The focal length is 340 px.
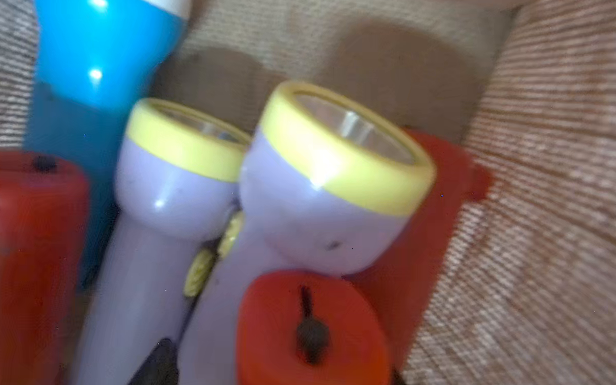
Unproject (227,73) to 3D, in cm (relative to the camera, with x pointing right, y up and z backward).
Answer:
(-3.2, 4.3, -12.8)

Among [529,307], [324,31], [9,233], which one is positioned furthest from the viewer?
[324,31]

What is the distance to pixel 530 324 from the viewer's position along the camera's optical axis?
0.101 m

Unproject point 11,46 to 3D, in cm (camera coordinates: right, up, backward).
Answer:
(-9.3, 4.2, -9.4)

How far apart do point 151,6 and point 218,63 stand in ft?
0.119

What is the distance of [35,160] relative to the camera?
9.1cm

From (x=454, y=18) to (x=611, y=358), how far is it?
101 millimetres

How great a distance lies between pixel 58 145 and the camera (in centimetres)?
9.8

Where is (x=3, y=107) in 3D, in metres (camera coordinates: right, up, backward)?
(-0.098, 0.025, -0.098)

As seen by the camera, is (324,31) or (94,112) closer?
(94,112)

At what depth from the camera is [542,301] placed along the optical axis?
9.8cm

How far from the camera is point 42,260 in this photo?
0.087 meters

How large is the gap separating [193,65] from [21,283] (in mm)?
86

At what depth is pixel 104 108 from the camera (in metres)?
0.099

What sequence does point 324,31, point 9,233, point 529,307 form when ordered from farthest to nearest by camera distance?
1. point 324,31
2. point 529,307
3. point 9,233

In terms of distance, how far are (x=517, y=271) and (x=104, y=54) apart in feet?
0.435

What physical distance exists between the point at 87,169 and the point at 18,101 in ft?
0.111

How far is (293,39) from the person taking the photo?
0.126 m

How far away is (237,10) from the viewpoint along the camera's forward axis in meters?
0.122

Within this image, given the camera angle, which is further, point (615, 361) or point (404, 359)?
point (404, 359)

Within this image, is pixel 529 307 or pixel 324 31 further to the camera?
pixel 324 31

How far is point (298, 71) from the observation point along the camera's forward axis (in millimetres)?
129
